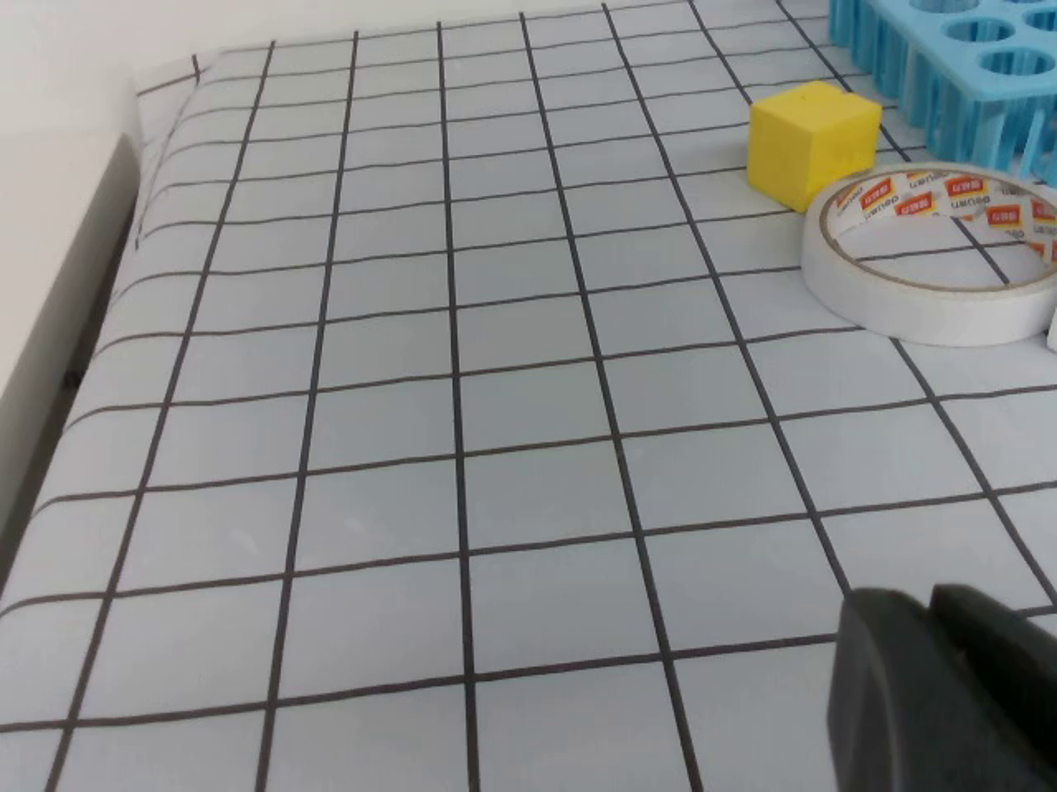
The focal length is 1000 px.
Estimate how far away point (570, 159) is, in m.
0.470
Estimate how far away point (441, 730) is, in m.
0.241
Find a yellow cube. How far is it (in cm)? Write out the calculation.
Location: (813, 132)
Opposite edges: (748, 144), (874, 150)
Size in the image = √((874 − 748)² + (150 − 144)²) = 126 px
Actual size ≈ 5.0 cm
Distance = focal length × actual size / size in the image = 1000 × 5.0 / 126 = 39.7 cm
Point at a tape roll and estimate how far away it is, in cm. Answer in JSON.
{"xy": [886, 304], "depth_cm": 34.0}
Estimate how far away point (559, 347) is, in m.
0.357
